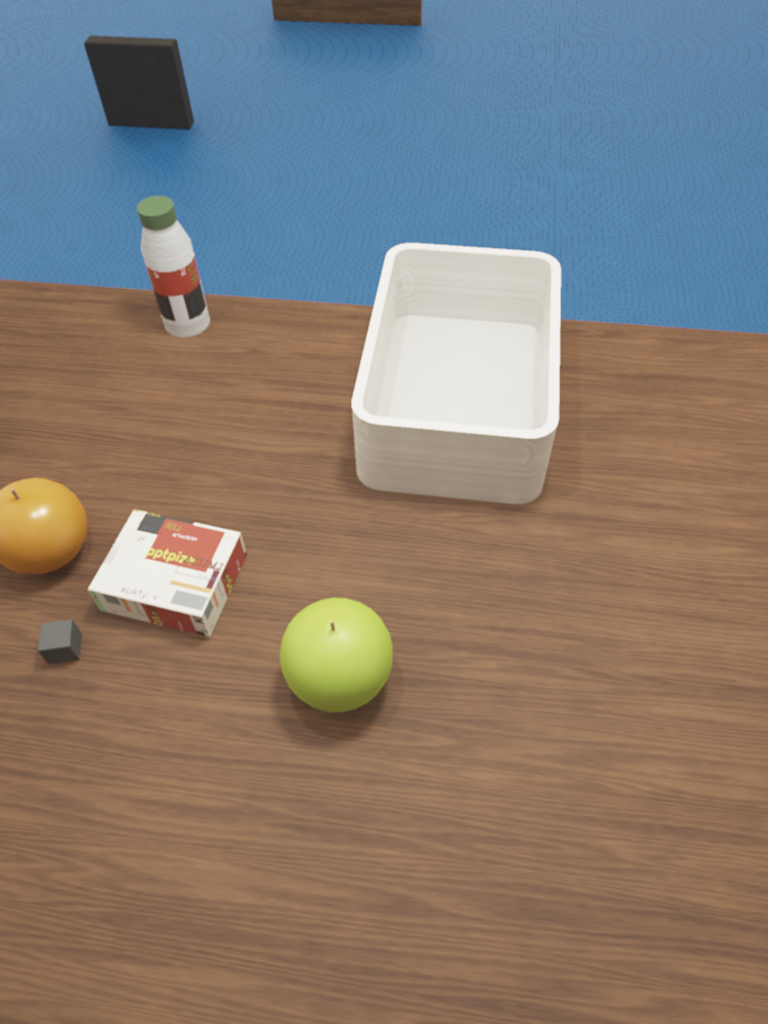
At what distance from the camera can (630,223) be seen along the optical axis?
7.848ft

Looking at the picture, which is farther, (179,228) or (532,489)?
(179,228)

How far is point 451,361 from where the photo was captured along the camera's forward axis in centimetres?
69.9

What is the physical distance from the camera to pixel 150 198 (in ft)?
2.140

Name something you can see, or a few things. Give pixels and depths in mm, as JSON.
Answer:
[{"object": "bottle", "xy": [172, 268], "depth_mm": 671}, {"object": "box", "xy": [169, 572], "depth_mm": 537}]

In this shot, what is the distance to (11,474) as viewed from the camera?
0.633 m

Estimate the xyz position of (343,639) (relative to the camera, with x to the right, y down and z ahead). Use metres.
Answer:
(-0.024, 0.076, 0.465)

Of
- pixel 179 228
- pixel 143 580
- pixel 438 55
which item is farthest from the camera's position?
pixel 438 55

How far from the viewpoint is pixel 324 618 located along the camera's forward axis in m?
0.474

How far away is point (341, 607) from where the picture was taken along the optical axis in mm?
481

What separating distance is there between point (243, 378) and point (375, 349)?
145 mm

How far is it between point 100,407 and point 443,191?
2115 millimetres

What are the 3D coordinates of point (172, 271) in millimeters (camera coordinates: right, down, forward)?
(-183, -208, 673)

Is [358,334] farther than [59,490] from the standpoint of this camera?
Yes

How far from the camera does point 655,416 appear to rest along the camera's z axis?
0.659 metres

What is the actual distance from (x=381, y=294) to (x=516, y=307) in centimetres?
14.3

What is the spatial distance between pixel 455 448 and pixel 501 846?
0.265 metres

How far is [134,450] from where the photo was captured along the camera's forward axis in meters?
0.646
